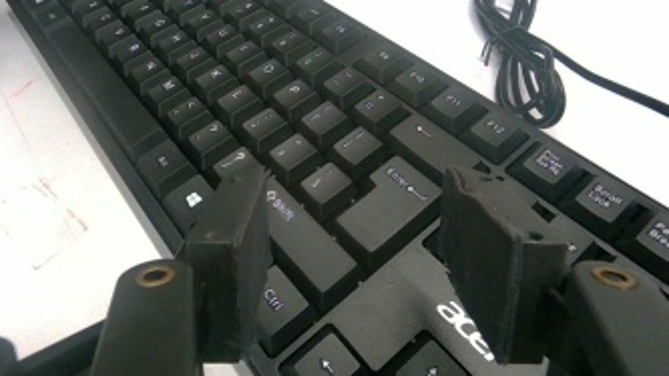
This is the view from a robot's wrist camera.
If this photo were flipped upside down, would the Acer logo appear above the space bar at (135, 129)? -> Yes.
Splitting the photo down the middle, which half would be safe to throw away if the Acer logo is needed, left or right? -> Left.
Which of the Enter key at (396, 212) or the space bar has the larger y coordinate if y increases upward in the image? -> The space bar.
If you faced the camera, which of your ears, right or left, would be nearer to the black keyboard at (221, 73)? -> Right.
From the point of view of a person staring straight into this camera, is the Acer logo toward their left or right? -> Left.
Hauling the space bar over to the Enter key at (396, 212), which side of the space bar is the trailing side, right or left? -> Left.
